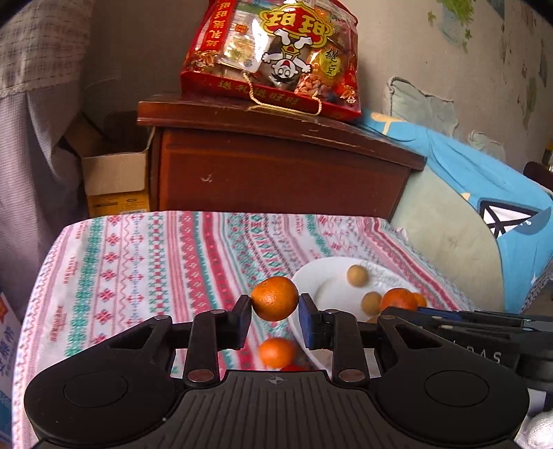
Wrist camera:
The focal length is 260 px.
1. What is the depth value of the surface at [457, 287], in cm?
It's 37.1 centimeters away.
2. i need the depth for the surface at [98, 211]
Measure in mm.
It's 404 millimeters away.
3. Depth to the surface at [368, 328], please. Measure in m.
Depth: 0.097 meters.
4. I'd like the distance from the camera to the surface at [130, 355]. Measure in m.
I'd say 0.062 meters.
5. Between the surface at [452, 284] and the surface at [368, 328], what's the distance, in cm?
It comes to 36.5 centimeters.
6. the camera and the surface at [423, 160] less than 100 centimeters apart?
Yes
